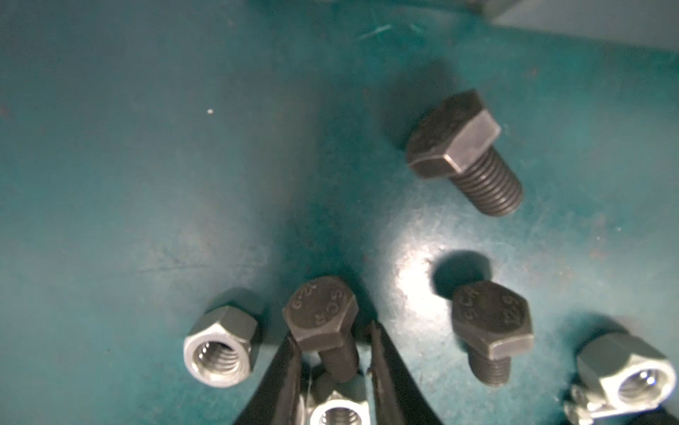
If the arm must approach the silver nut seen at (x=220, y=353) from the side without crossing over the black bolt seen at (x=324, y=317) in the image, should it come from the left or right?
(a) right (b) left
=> b
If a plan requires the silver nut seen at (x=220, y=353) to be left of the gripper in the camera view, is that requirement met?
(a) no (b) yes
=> b
